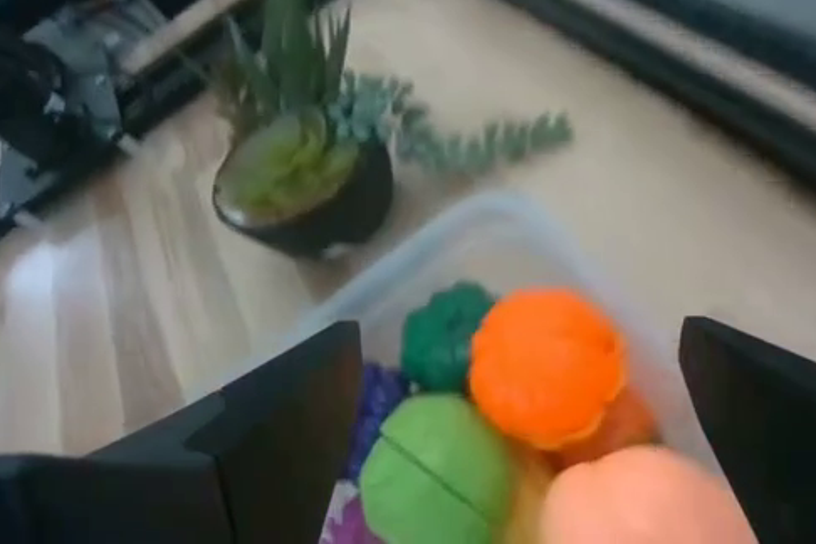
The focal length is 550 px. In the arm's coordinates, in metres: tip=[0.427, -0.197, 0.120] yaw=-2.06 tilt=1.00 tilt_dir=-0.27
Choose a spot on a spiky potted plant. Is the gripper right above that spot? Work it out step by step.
Spiky potted plant: pixel (294, 167)
Spot straight below the gripper: (578, 430)
Error right in the image: about -0.123 m
Error up in the image: about 0.135 m
Image right, in the arm's axes = (cos(yaw), sin(yaw)) = (cos(-2.06), sin(-2.06)) = (-0.470, -0.883)
Image up, in the arm's axes = (-sin(yaw), cos(yaw)) = (0.883, -0.470)
Move = error right * image right + error up * image up = -0.123 * (-0.470, -0.883) + 0.135 * (0.883, -0.470) = (0.177, 0.045) m
New position = tip + move = (0.427, -0.197) + (0.177, 0.045) = (0.604, -0.152) m
Distance to move = sqrt(0.177^2 + 0.045^2) = 0.183 m
Lined up (within 0.02 m)? 0.183 >= 0.02, so no
